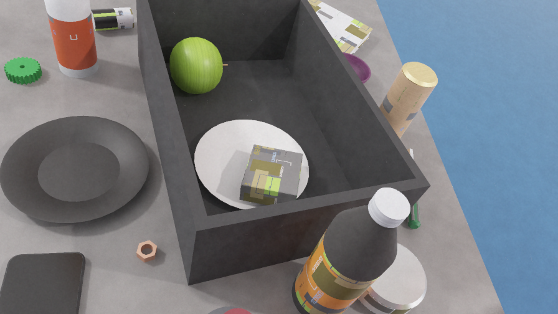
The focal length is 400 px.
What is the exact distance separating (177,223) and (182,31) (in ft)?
1.028

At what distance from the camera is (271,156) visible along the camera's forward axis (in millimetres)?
527

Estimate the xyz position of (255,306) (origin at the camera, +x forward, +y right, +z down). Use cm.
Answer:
(43.7, -2.5, 16.2)

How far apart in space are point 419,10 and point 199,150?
7.670ft

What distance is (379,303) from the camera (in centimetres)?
44.2

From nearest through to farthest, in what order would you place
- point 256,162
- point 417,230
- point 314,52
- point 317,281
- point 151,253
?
point 317,281, point 151,253, point 256,162, point 417,230, point 314,52

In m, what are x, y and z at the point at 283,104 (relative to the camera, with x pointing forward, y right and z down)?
(0.652, 0.008, -0.085)

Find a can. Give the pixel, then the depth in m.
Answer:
(408, 95), 0.563 m

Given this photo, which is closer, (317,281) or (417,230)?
(317,281)

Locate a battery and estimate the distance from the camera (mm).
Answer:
(112, 19), 653 mm

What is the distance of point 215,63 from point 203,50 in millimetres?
24

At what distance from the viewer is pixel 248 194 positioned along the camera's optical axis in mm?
484

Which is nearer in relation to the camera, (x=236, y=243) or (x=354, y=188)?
(x=236, y=243)

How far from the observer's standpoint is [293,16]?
662mm

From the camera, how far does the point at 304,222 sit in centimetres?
40.7

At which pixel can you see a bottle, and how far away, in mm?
(350, 255), 339 mm

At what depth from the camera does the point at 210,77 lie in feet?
1.889

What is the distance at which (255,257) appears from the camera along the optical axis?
1.431ft

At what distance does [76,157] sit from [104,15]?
274 millimetres

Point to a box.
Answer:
(271, 176)

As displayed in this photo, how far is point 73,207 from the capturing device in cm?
45.0
